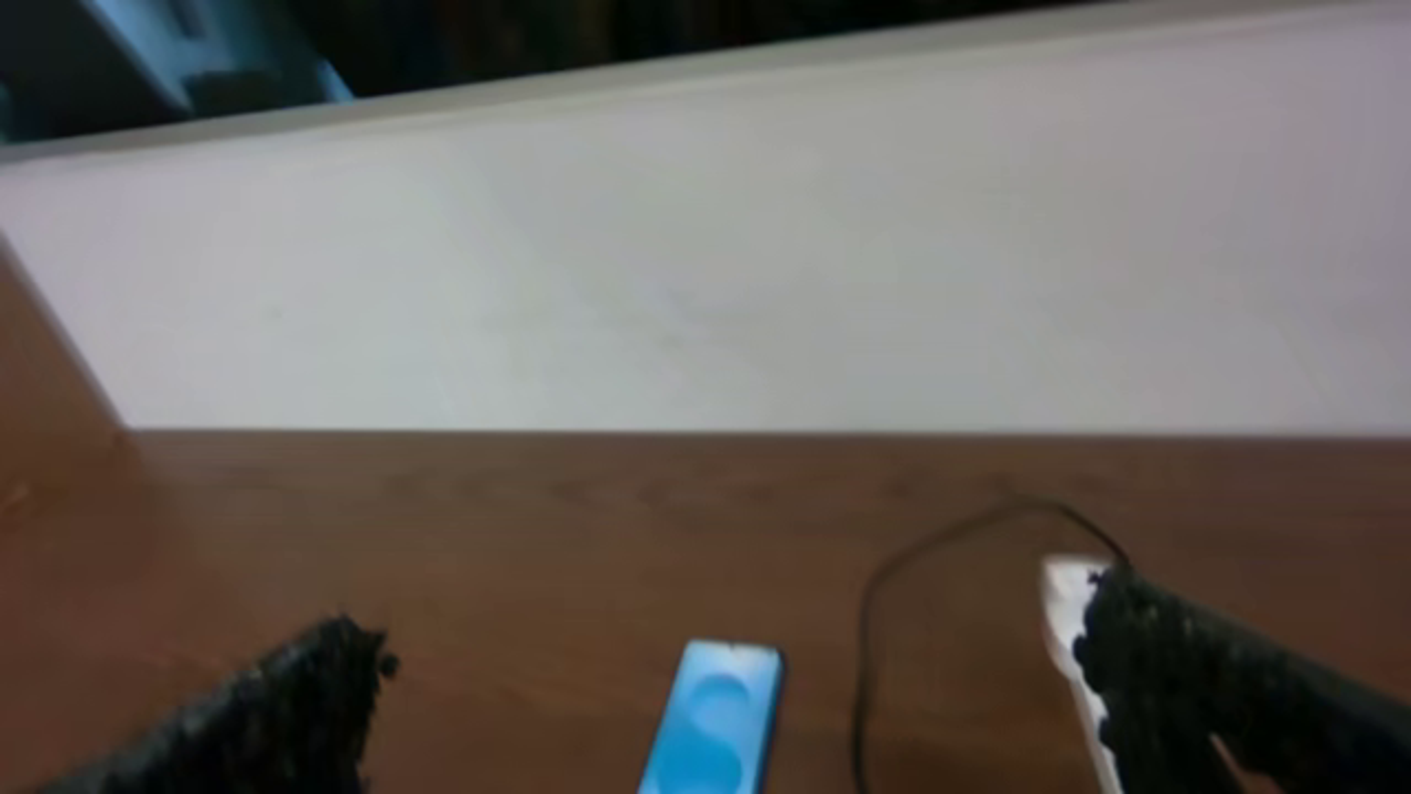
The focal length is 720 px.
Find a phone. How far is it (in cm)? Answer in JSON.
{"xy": [717, 720], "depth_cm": 47.2}
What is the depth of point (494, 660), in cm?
54.7
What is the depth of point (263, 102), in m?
0.75
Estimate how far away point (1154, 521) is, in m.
0.58
